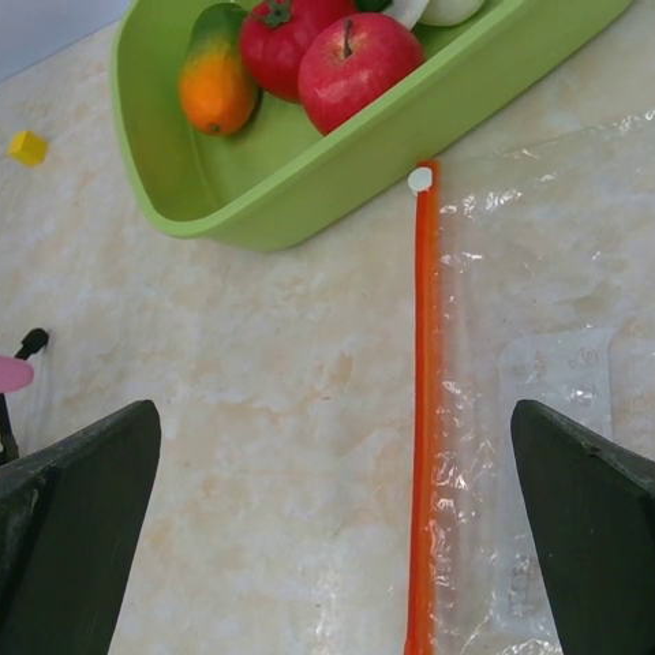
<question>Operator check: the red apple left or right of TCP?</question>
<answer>right</answer>
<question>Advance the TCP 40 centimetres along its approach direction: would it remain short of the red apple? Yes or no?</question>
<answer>no</answer>
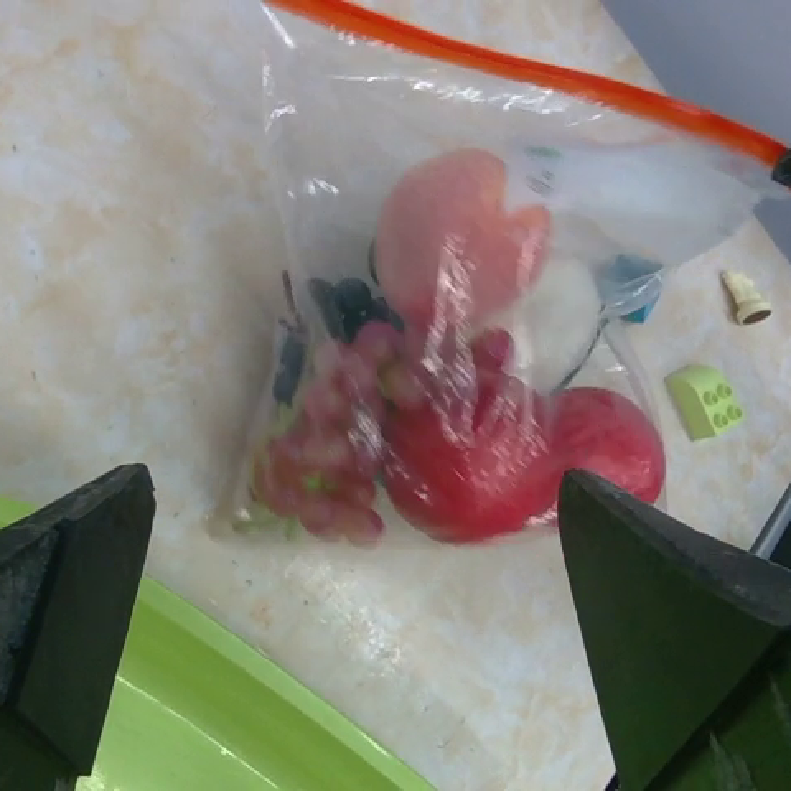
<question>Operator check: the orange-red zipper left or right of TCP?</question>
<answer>right</answer>
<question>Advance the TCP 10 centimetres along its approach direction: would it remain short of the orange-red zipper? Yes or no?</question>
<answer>yes</answer>
